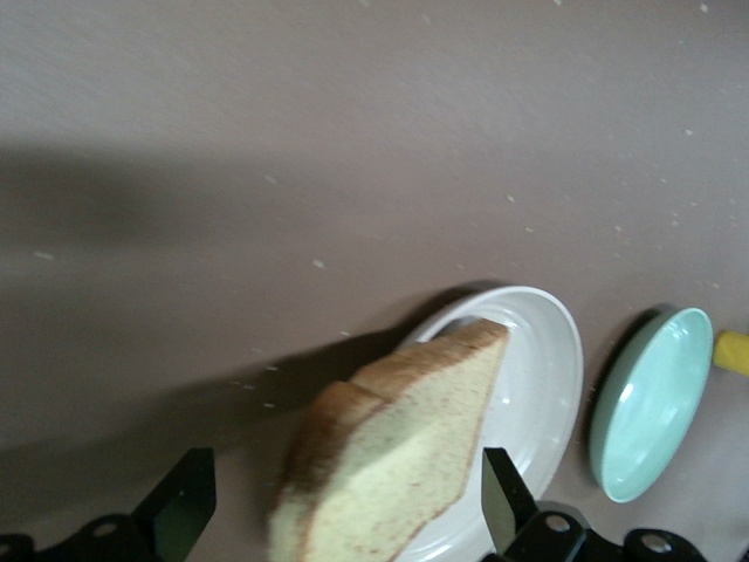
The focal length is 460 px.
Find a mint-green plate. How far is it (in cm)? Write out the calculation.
Pixel: (651, 392)
Edges: (606, 493), (691, 308)
Size in the image = sqrt((691 - 606)**2 + (493 - 308)**2) = 204 px
Physical size ~ 19.4 cm
Distance from the camera = focal length * physical size / size in the image = 460 * 19.4 / 204 = 43.7 cm
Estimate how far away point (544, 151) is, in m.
0.272
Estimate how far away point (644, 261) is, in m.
0.388
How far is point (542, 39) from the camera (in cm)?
24.7
